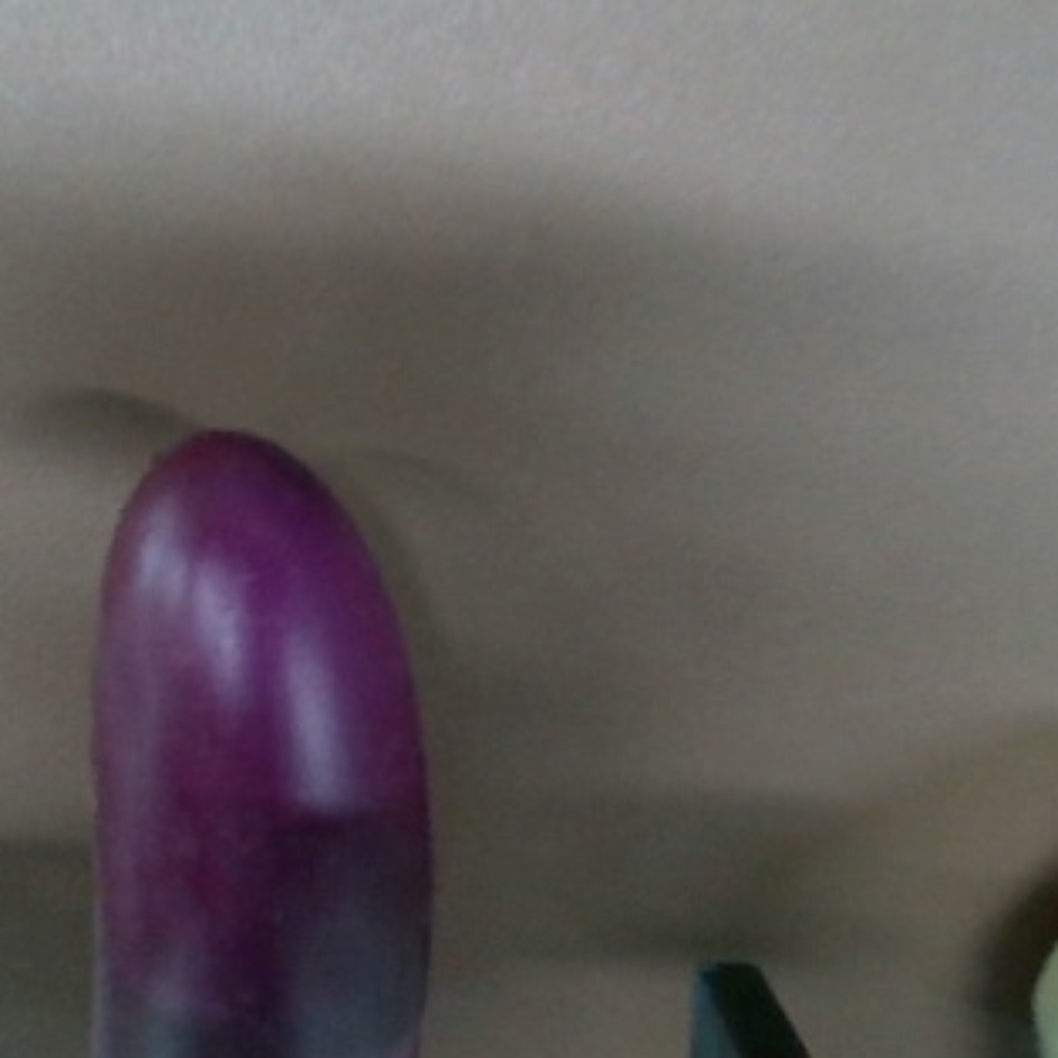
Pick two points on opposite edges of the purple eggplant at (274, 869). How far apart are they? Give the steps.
Real span ≈ 4.0 cm
Opposite edges: (96, 858), (429, 880)
Span in the image = sqrt((429 - 96)^2 + (880 - 858)^2) = 334 px
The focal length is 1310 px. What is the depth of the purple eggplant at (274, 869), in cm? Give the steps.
Distance = focal length * real span / span in the image = 1310 * 4.0 / 334 = 15.7 cm
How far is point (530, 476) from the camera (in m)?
0.167
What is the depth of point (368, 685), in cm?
14.8
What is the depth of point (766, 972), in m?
0.195
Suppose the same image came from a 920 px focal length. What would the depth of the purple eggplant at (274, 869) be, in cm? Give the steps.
Distance = focal length * real span / span in the image = 920 * 4.0 / 334 = 11.0 cm
